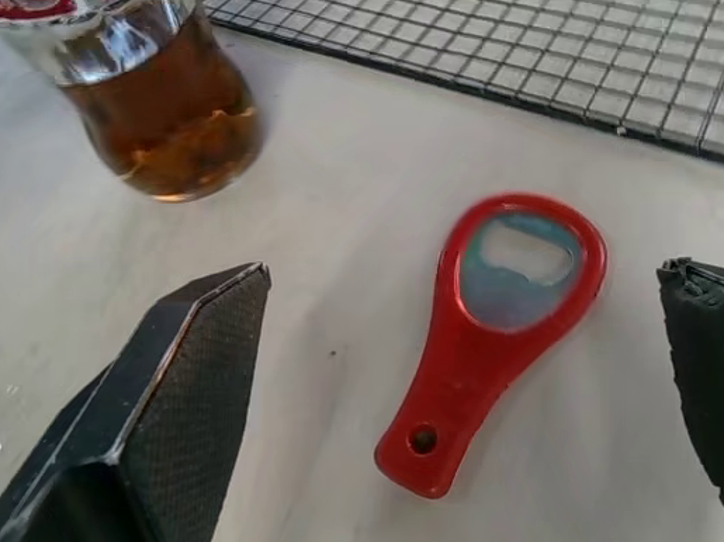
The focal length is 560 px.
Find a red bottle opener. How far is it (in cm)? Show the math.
Location: (496, 319)
Endpoints: (375, 456), (567, 207)
Apparent size = √((567 − 375)² + (456 − 207)²) = 314 px
Real size ≈ 8.5 cm
Distance = focal length × real size / apparent size = 560 × 8.5 / 314 = 15.2 cm
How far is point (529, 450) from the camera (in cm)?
12.9
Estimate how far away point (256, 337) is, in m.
0.097
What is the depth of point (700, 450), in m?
0.084
